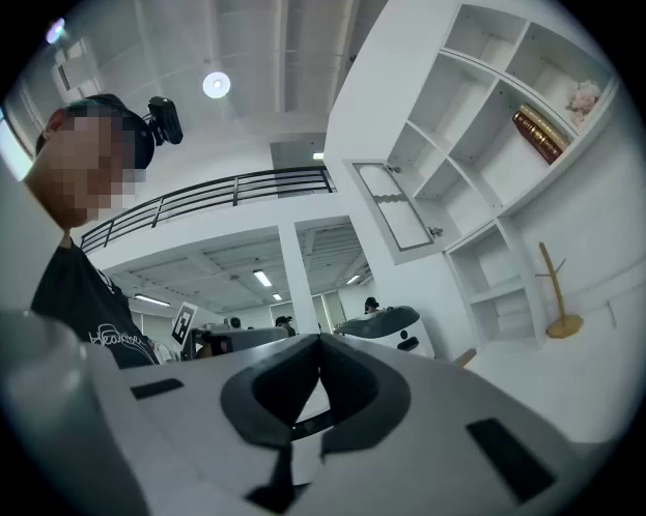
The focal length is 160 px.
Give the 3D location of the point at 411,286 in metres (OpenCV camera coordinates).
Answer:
(0.726, 0.234, 1.187)

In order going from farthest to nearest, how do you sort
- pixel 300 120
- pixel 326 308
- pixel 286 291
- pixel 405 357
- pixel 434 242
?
pixel 326 308
pixel 286 291
pixel 300 120
pixel 434 242
pixel 405 357

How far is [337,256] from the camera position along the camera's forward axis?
12.567 feet

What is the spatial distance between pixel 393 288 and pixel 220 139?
15.259 feet

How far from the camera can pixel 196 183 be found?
243.6 centimetres

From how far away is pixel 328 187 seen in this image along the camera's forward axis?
2517 mm

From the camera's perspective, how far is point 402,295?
1.31m

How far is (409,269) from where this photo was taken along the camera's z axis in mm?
1187

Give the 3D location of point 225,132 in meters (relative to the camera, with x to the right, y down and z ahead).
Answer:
(-2.409, -3.151, 2.887)

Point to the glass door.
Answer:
(395, 206)

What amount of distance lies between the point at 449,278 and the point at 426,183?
1.952 ft

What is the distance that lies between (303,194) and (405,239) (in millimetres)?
2371

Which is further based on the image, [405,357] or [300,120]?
[300,120]

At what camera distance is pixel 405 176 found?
79.8 cm

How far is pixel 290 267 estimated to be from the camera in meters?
1.68

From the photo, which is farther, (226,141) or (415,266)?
(226,141)

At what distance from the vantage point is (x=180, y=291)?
3400mm

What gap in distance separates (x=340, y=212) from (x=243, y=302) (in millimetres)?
4908
